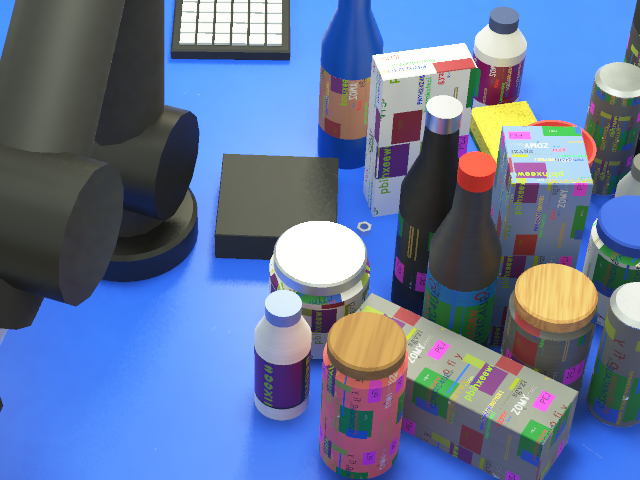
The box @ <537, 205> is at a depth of 4.1 feet.
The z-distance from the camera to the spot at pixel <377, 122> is 4.6 feet.
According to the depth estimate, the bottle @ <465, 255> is 4.1 feet from the camera.
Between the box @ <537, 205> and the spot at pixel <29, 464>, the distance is 1.6 feet.
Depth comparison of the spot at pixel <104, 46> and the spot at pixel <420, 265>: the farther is the spot at pixel <420, 265>.
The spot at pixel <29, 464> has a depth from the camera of 4.2 feet.
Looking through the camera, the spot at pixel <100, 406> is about 4.3 feet away.
